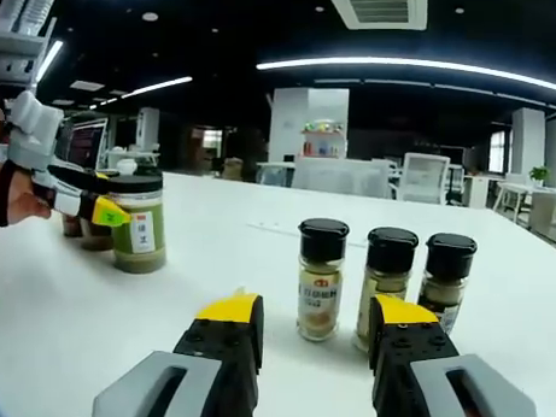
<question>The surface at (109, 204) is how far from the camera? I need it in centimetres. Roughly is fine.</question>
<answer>The camera is 25 centimetres from the surface at (109, 204).</answer>
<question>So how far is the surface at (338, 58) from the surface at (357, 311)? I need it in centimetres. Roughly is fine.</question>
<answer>Best guess: 401 centimetres.</answer>
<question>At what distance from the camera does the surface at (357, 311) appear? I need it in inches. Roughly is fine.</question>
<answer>Its depth is about 10 inches.</answer>
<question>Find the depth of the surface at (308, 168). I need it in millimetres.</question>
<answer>The depth is 1221 millimetres.</answer>
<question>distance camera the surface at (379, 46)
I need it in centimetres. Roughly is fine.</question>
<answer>Around 278 centimetres.</answer>
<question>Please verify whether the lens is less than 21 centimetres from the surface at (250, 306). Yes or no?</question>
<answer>yes</answer>
